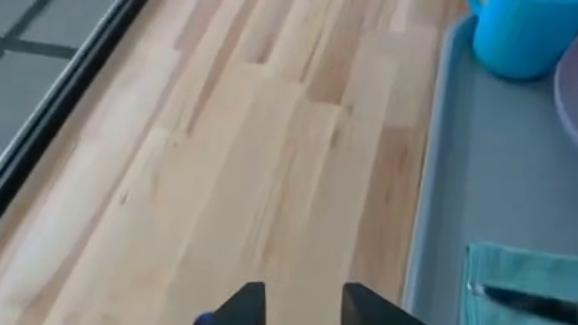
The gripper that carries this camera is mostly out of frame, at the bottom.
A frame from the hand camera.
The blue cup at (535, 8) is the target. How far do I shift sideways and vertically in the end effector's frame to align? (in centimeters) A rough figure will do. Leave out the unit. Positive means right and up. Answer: +21, +9
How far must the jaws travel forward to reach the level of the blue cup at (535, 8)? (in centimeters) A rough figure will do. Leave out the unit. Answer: 34
